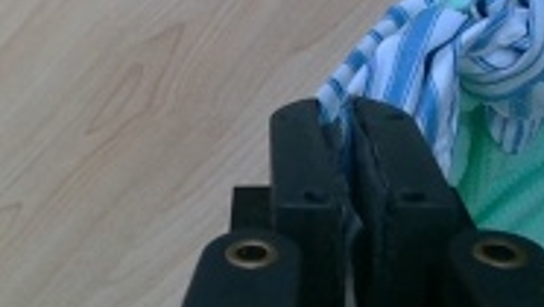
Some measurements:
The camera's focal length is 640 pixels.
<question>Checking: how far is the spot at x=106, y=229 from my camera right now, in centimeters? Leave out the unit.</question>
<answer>24.0</answer>
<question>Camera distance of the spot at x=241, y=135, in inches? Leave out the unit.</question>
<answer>9.8</answer>
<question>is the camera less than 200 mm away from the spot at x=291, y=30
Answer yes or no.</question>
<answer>no</answer>
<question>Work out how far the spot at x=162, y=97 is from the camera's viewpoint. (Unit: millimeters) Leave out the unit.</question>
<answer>259</answer>
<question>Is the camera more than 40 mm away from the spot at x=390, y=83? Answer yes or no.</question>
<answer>yes</answer>
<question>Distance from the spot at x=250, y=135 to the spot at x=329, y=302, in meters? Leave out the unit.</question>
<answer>0.172</answer>
